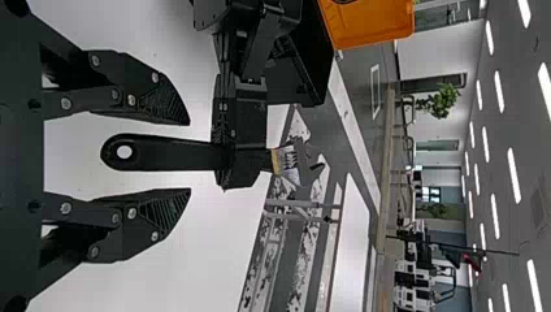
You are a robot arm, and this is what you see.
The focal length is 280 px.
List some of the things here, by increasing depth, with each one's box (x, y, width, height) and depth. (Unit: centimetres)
- orange plastic bin: [318, 0, 97, 49], 64.6 cm
- green potted plant: [417, 203, 33, 17], 1131.8 cm

